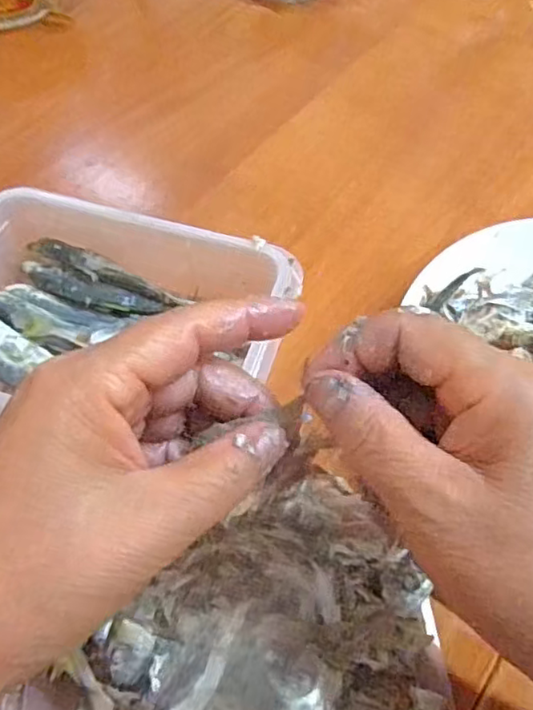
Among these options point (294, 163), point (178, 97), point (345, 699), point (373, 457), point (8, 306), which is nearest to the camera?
point (373, 457)

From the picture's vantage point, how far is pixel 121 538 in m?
0.18

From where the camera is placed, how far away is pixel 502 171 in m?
0.41

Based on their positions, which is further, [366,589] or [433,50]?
[433,50]

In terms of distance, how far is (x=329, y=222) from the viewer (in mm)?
396

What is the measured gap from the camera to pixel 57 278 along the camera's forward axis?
0.36 m

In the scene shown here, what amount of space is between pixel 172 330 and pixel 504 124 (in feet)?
1.14

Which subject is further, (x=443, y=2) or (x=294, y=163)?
(x=443, y=2)

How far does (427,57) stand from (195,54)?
0.19m

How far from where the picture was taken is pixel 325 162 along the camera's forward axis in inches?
16.67

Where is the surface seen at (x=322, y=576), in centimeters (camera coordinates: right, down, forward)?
(2.4, 9.2, 26.4)

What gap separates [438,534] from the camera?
0.18 meters

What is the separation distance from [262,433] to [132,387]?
0.158 feet

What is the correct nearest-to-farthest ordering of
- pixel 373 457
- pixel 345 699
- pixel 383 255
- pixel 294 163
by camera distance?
pixel 373 457 → pixel 345 699 → pixel 383 255 → pixel 294 163

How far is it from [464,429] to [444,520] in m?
0.03

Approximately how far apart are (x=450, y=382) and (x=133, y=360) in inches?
3.84

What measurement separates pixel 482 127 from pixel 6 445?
1.280 feet

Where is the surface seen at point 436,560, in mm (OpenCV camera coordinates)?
(50, 60, 182)

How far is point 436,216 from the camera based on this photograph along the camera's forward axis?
1.293 feet

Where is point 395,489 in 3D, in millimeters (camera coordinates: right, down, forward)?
(39, 41, 189)

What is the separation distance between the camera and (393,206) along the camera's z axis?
40.2 centimetres

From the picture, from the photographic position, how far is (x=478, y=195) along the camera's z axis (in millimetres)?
401

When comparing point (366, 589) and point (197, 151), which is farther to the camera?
point (197, 151)
